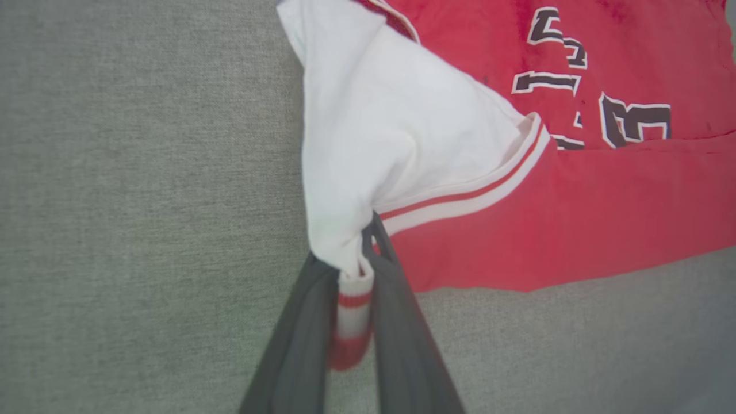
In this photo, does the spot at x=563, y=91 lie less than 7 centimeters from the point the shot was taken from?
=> Nope
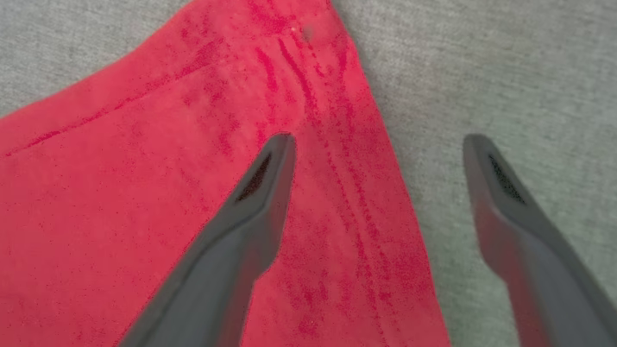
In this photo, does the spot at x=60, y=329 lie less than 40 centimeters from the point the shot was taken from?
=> Yep
